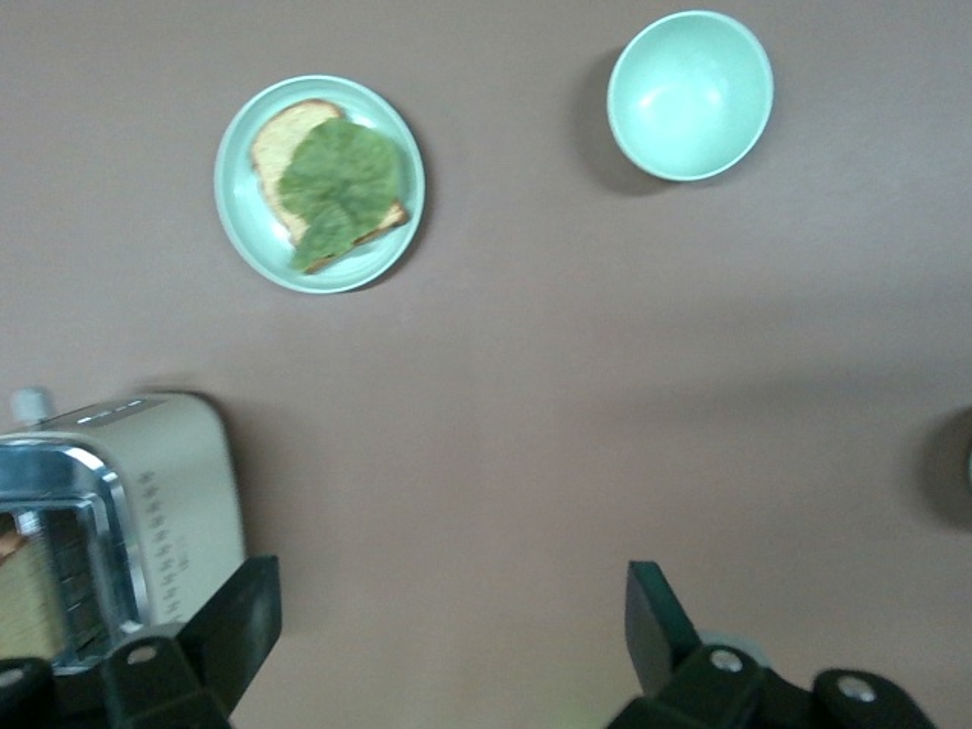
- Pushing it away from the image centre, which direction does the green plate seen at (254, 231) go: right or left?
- left
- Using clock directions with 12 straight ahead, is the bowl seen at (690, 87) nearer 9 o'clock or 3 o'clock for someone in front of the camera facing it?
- 9 o'clock
